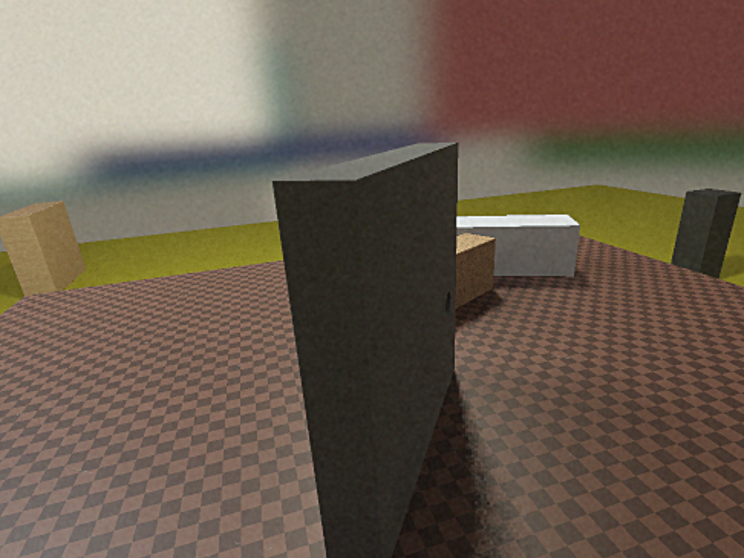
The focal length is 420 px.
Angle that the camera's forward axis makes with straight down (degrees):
70 degrees
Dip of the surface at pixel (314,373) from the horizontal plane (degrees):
90 degrees
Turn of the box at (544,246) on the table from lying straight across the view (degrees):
9 degrees
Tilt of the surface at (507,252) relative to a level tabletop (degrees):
90 degrees
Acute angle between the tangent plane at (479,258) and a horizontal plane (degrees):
90 degrees
